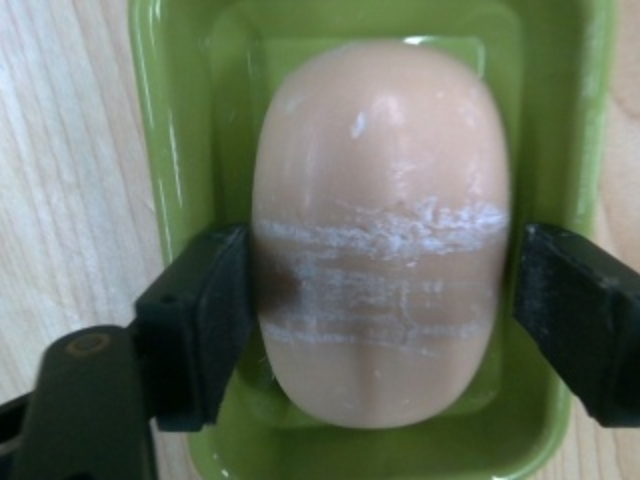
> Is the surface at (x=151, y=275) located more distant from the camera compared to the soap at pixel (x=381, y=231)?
yes
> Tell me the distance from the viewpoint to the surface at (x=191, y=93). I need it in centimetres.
9.0 cm
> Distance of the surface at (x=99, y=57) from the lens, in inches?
4.5 in
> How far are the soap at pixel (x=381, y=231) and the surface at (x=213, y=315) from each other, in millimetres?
30 mm
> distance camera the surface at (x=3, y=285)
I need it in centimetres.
13.0 cm
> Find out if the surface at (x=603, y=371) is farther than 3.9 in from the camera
no
